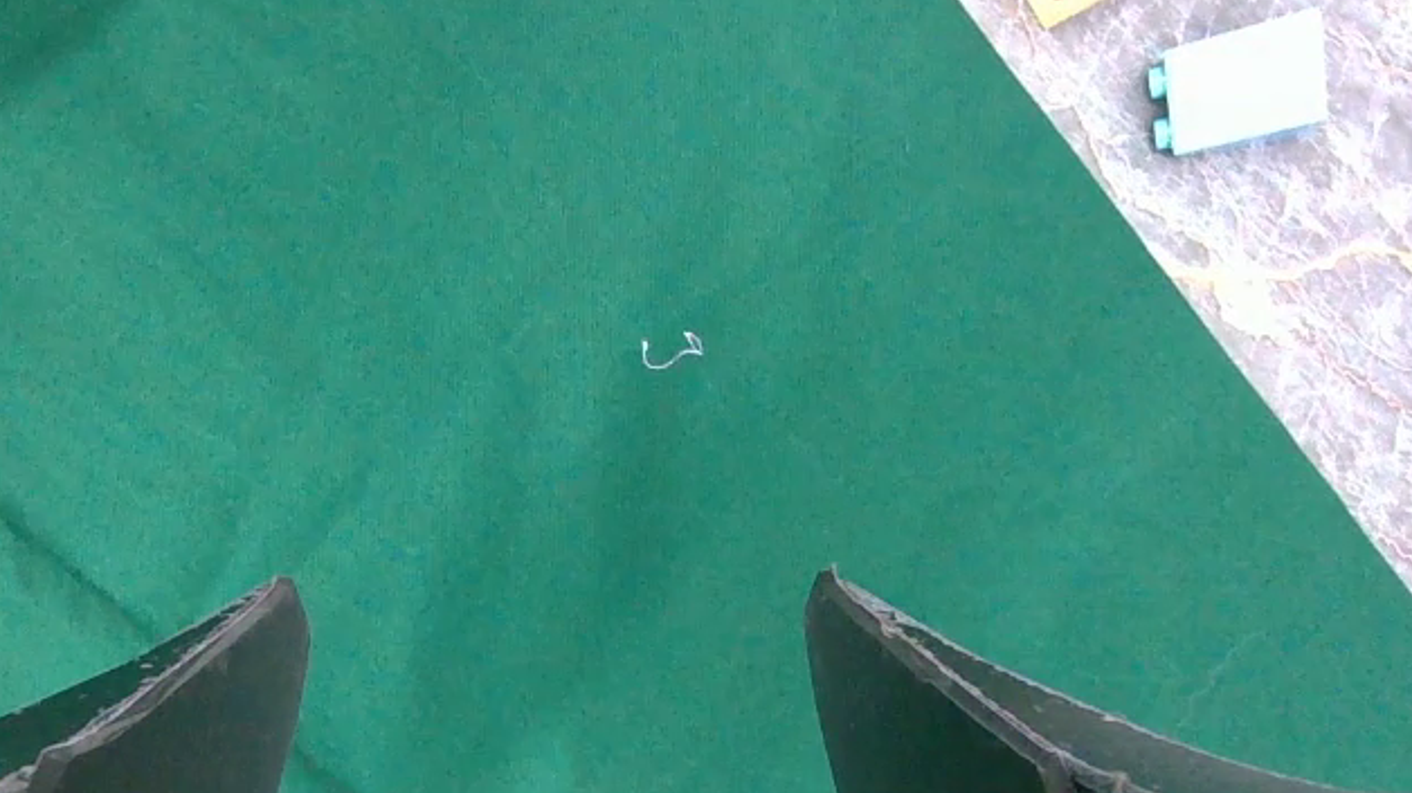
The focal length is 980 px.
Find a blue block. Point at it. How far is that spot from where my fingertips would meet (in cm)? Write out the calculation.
Where the fingertips would meet: pixel (553, 602), depth ~ 15.0 cm
Blue block: pixel (1239, 81), depth ~ 29.3 cm
Forward = object depth - fingertip depth = 29.3 - 15.0 = 14.3 cm
Right of the fingertips ~ 20.7 cm
Down from the fingertips ~ -14.2 cm
Total distance = sqrt(forward**2 + right**2 + down**2) = sqrt(14.3**2 + 20.7**2 + (-14.2)**2) = 28.9 cm
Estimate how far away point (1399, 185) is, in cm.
33.8
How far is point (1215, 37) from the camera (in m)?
0.293
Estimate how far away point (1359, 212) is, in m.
0.335
